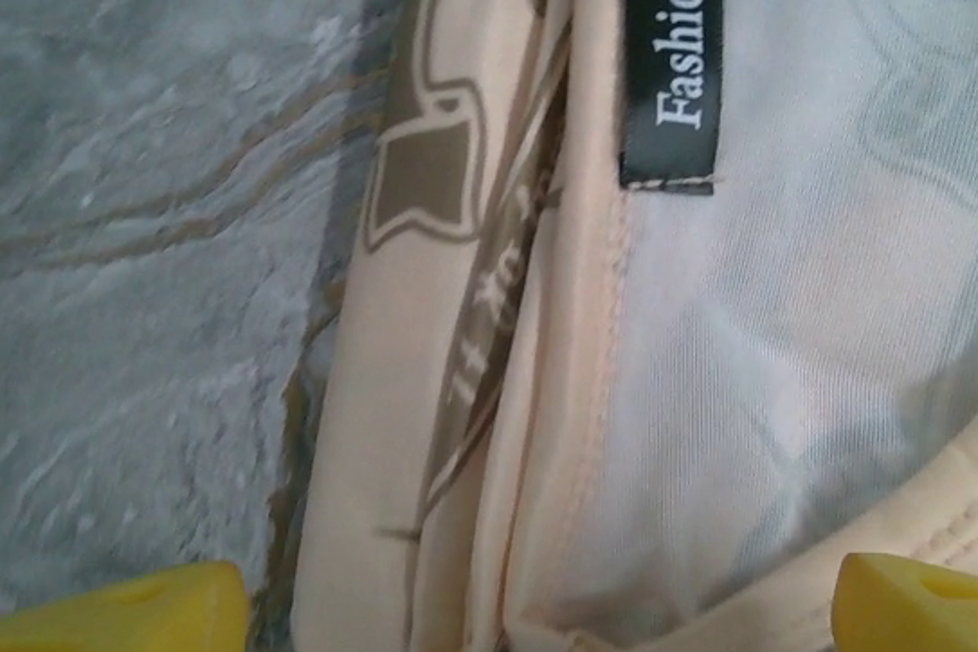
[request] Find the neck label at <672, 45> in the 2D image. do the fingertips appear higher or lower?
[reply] lower
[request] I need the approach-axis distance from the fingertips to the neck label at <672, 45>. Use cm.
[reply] 4.4
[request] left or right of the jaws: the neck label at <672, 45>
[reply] right
